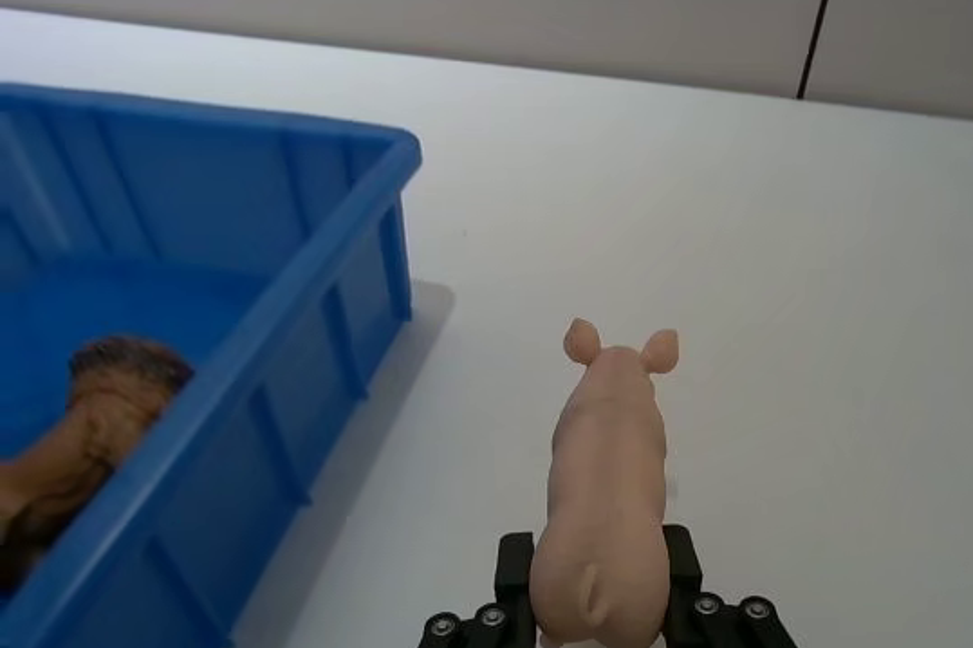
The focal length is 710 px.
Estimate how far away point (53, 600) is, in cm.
12.2
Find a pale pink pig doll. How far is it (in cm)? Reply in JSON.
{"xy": [605, 462], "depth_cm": 16.4}
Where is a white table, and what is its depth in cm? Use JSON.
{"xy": [939, 300], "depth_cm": 32.2}
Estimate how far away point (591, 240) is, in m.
0.342
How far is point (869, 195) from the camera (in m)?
0.383
